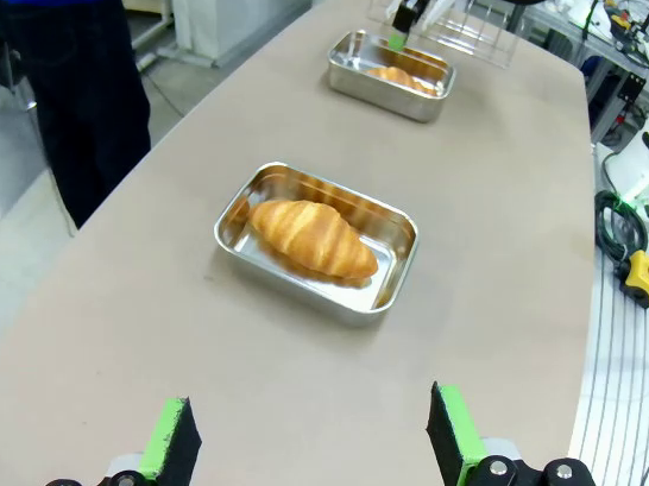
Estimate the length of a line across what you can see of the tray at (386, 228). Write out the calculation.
True size ≈ 12.5 cm
Edge pixels: (289, 292), (344, 186)
Size in the image = sqrt((344 - 289)^2 + (292 - 186)^2) = 119 px
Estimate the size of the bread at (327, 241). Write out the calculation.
True size ≈ 14.3 cm
Edge pixels: (255, 206), (377, 266)
Size in the image = sqrt((377 - 255)^2 + (266 - 206)^2) = 136 px
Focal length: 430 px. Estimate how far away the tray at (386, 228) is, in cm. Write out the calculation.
Distance = focal length * true size / size in the image = 430 * 12.5 / 119 = 45.2 cm
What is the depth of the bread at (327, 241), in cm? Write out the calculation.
Distance = focal length * true size / size in the image = 430 * 14.3 / 136 = 45.2 cm
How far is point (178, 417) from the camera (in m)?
0.125
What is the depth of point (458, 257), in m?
0.482
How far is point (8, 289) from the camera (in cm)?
135.7
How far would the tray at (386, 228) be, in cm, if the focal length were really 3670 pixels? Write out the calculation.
Distance = focal length * true size / size in the image = 3670 * 12.5 / 119 = 385.5 cm
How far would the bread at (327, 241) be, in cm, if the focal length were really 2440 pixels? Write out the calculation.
Distance = focal length * true size / size in the image = 2440 * 14.3 / 136 = 256.6 cm
